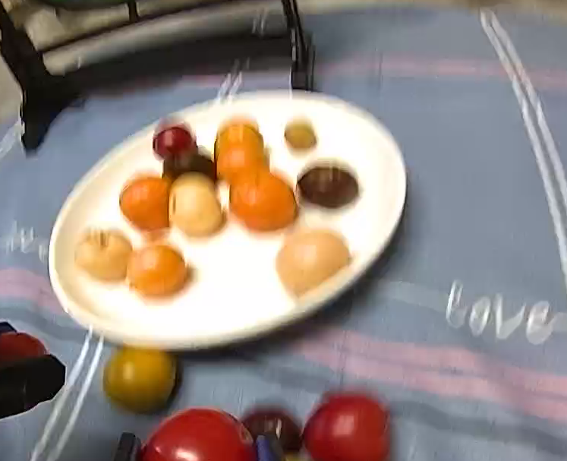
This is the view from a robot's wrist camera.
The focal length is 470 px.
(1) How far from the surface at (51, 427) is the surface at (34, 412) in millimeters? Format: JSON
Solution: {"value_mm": 20}
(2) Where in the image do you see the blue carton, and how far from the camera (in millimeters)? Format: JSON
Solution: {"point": null, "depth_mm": null}
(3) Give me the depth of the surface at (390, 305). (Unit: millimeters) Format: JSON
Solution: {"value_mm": 261}
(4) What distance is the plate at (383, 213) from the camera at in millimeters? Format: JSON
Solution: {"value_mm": 282}
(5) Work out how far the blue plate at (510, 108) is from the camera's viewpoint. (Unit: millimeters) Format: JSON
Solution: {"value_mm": null}
